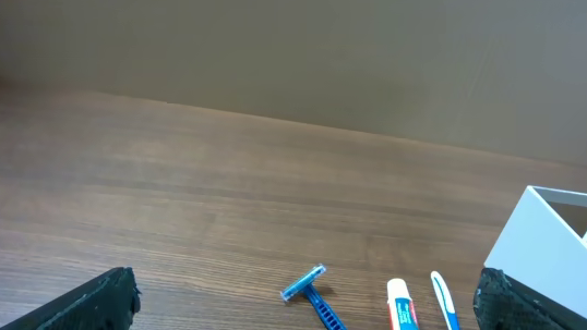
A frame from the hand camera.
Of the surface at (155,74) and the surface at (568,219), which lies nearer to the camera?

the surface at (568,219)

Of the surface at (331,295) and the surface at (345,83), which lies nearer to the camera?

the surface at (331,295)

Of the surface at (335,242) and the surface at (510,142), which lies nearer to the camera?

the surface at (335,242)

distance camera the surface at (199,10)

~54.7 centimeters

